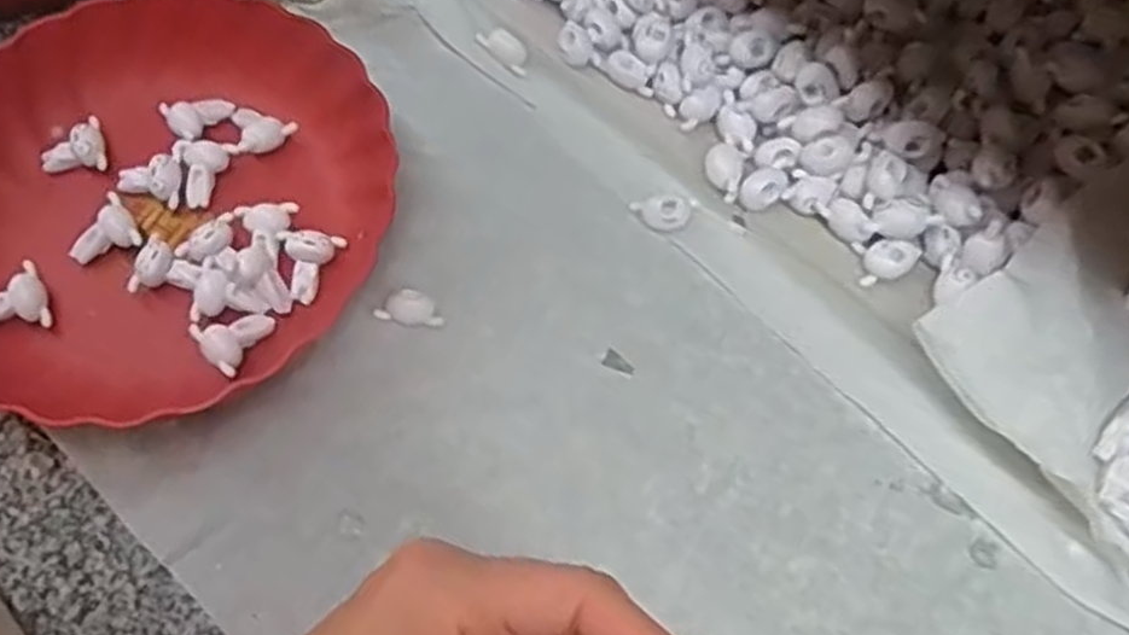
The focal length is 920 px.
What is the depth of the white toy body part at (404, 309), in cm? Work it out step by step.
Edges: (379, 308), (442, 327)
Actual size ≈ 3.3 cm
Apparent size = √((442 - 379)² + (327 - 308)²) = 66 px
Distance from the camera = focal length · actual size / apparent size = 920 · 3.3 / 66 = 46.0 cm
